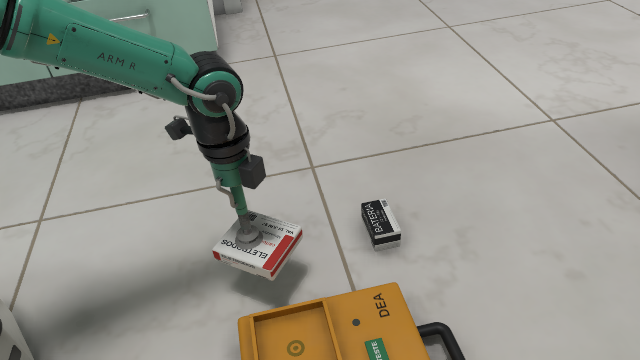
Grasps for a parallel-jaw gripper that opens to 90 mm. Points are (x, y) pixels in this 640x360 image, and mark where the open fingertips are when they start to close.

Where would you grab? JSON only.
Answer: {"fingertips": [[358, 231], [401, 224]]}

